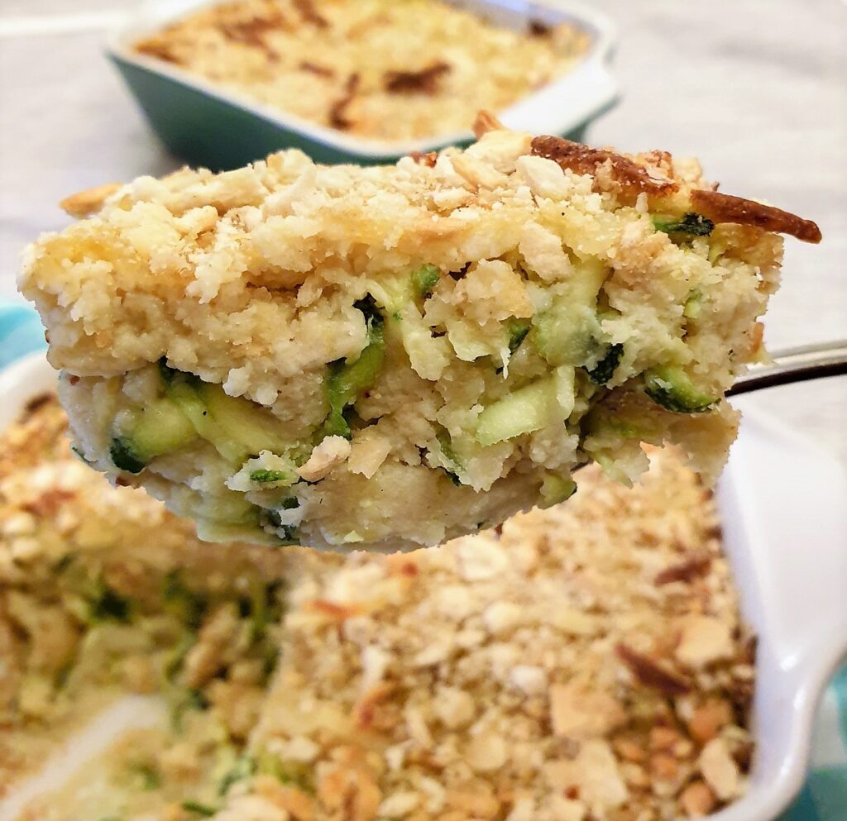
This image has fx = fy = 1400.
Measured in 3D, the distance from the spot at pixel [422, 294] to the spot at pixel [187, 200] is 3.0 cm.
The 3D distance between the zucchini casserole @ [406, 333] and the spot at pixel [677, 229] comes to 3.2 cm.
In camera coordinates, the zucchini casserole @ [406, 333] has a depth of 14.9 cm.
Along the camera's viewing axis, the spot at pixel [422, 294] is 15.0 cm out.
Seen from the camera, the spot at pixel [545, 292] lies at a depth of 14.9 cm.
The range from the camera to the spot at pixel [677, 229] is 15.2 cm.
Seen from the camera, the spot at pixel [187, 200] lies at a depth of 15.9 cm.
